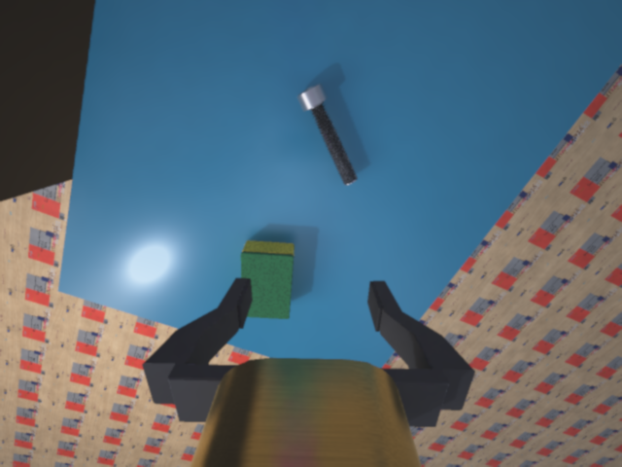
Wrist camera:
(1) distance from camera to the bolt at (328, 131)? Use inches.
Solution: 13 inches
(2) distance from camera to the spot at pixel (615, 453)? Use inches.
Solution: 69 inches
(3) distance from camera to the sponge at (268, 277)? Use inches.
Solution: 15 inches
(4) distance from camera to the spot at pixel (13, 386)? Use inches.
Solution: 54 inches
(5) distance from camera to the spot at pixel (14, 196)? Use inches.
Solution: 22 inches
